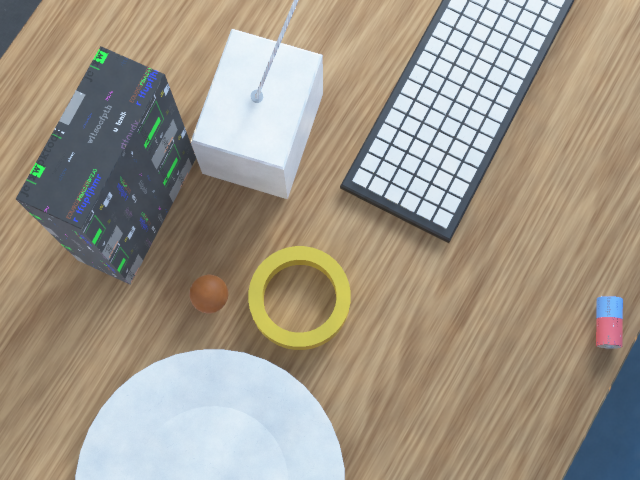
<question>For this image, determine the depth of the ball at (208, 294). Measure in metres. No need to be exact.</question>
<answer>1.07 metres</answer>
<question>For this image, determine the depth of point (325, 443). Measure in metres. No need to be exact.</question>
<answer>1.06 metres</answer>
<question>What's the range from the camera to the box at (111, 166)? Measure in metres. No need to be exact.</question>
<answer>0.90 metres</answer>
<question>If you stretched a string from the ball at (208, 294) straight to the battery at (609, 322), how long would it be? Measure in metres. No need to be exact.</question>
<answer>0.41 metres</answer>
<question>Would the battery at (609, 322) be more than 0.52 metres from the camera in this shot? Answer yes or no.</question>
<answer>Yes</answer>
<question>Tell me how far into the scene point (135, 472) sits, measured from the camera. Measure in metres. No need to be exact.</question>
<answer>1.06 metres</answer>
<question>From this vantage point, how far off is point (209, 376)? Measure in metres. No need to be exact.</question>
<answer>1.08 metres</answer>
